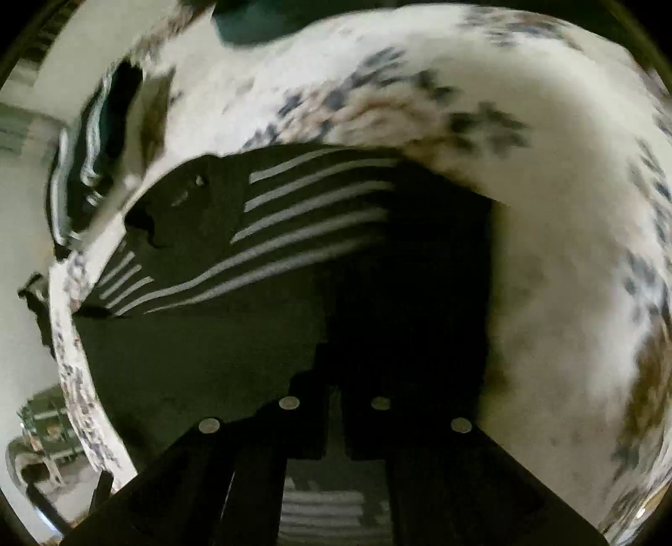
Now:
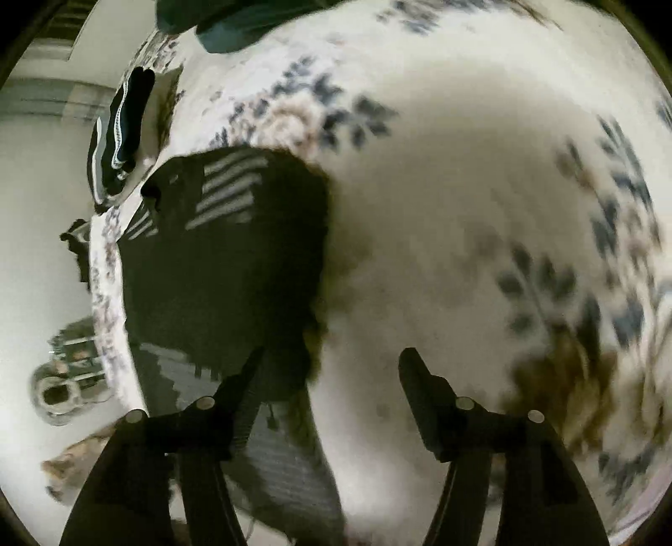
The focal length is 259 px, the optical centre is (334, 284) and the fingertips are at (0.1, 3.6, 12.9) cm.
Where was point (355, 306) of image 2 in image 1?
[535, 340]
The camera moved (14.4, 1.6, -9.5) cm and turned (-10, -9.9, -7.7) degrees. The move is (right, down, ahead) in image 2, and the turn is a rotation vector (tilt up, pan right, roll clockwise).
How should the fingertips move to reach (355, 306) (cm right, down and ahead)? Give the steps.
In image 1: (535, 340)
Lens distortion: too large to triangulate
Depth ≈ 22.4 cm
Right of the camera = (x − centre x) × depth / focal length = (355 − 334) × 22.4 / 259 = 1.8 cm
Down from the camera = (y − centre y) × depth / focal length = (306 − 284) × 22.4 / 259 = 1.9 cm
From the fingertips = (right, down, depth) − fingertips = (1.8, 1.9, 22.4) − (0.1, 3.6, 12.9) = (1.7, -1.7, 9.5) cm
Between the fingers? no
